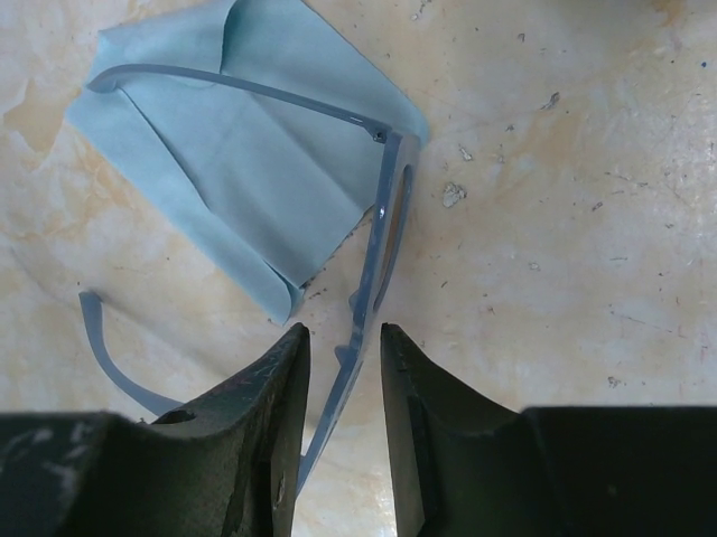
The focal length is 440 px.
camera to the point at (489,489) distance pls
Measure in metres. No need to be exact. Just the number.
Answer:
0.05
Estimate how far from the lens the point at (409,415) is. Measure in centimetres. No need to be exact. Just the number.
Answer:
8
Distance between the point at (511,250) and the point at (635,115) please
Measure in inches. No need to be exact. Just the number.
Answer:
2
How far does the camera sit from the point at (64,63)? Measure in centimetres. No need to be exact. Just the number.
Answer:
20
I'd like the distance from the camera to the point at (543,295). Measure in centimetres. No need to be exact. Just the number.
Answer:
16
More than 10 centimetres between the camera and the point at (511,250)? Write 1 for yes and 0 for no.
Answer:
1
